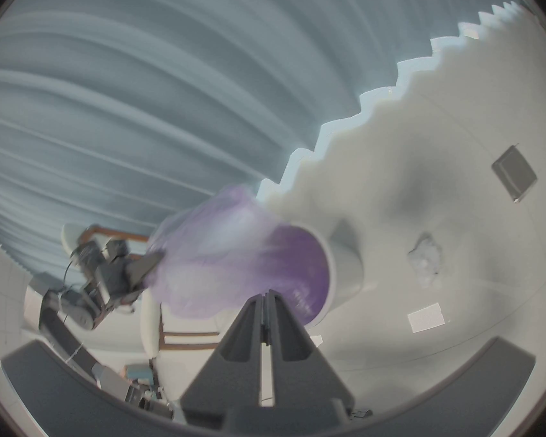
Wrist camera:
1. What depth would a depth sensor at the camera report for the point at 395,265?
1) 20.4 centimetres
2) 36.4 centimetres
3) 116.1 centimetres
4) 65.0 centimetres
2) 36.4 centimetres
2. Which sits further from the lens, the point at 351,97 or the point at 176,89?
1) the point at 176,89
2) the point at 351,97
2) the point at 351,97
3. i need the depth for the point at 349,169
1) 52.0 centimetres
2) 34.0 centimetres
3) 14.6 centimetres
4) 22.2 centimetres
1) 52.0 centimetres
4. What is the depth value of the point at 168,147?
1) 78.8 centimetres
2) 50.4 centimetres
2) 50.4 centimetres
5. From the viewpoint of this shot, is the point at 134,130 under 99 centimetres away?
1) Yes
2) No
1) Yes
